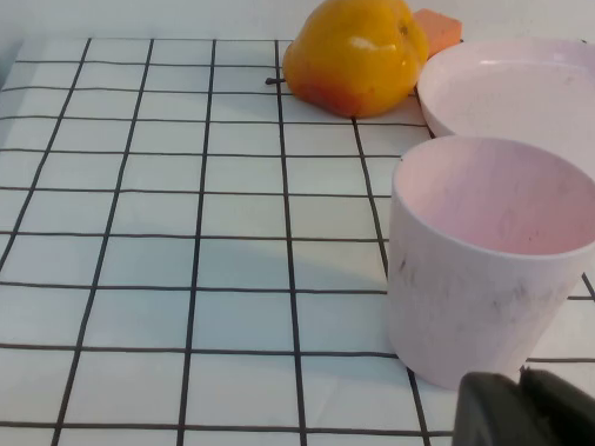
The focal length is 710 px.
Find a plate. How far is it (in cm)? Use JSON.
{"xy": [537, 92], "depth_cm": 51.3}
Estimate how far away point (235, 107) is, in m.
0.497
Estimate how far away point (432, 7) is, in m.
0.573
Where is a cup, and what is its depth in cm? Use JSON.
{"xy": [499, 223], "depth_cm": 31.1}
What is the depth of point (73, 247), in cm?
37.8
